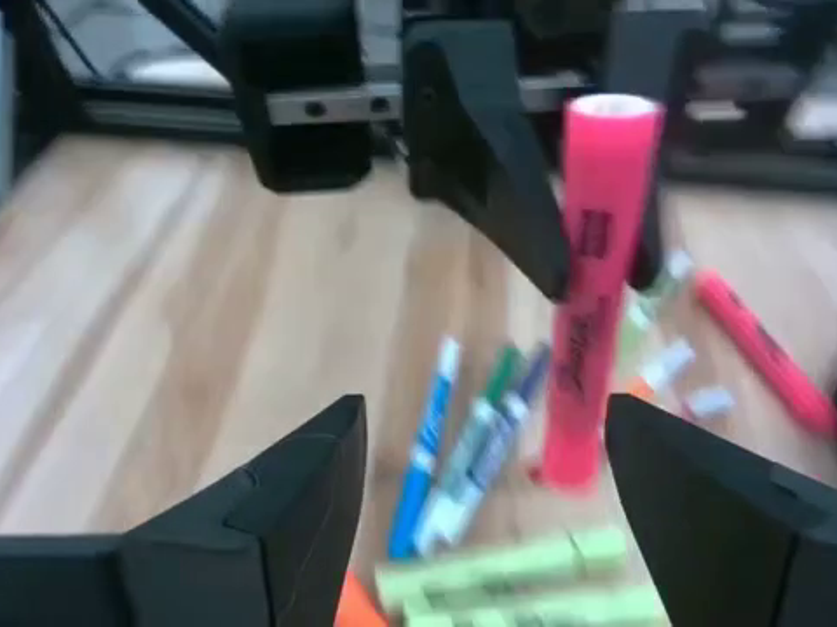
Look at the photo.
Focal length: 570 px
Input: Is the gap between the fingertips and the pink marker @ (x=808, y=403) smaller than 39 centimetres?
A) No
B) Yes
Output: B
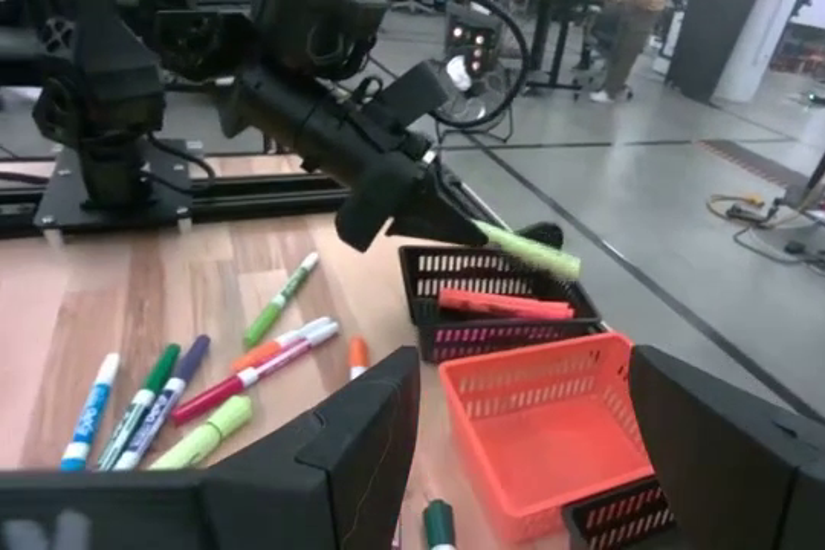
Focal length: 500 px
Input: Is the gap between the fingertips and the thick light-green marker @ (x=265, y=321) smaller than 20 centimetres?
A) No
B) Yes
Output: A
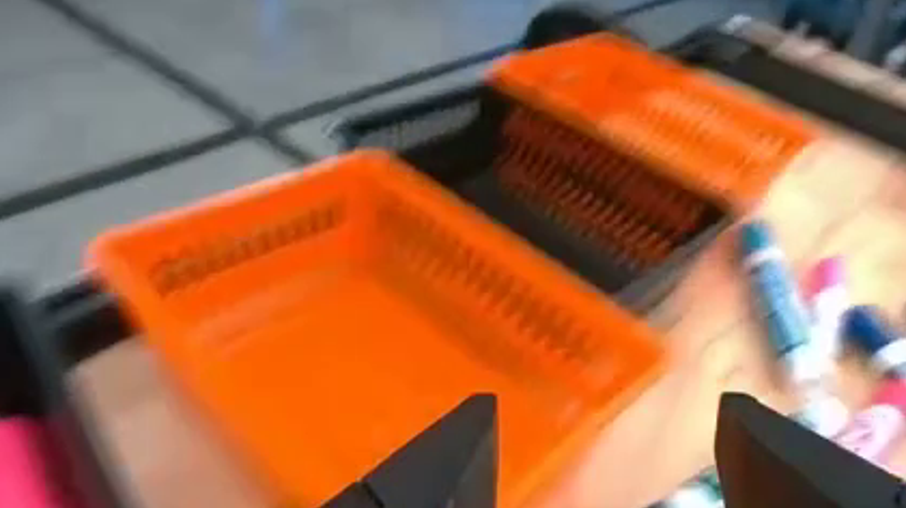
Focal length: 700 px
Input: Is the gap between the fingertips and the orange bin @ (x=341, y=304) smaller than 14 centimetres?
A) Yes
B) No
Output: B
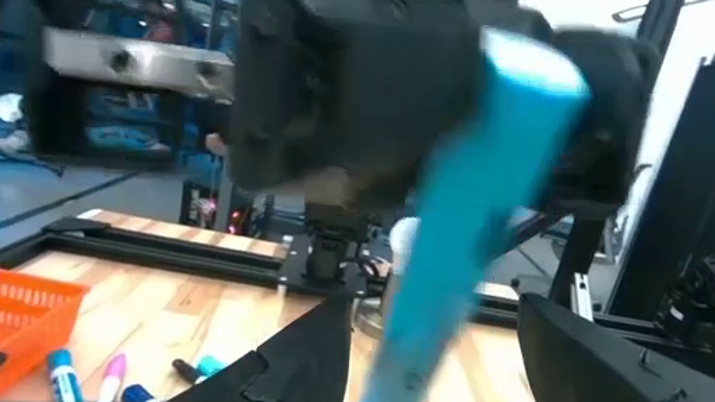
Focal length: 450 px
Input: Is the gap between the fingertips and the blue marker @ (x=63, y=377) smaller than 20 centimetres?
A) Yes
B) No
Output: B
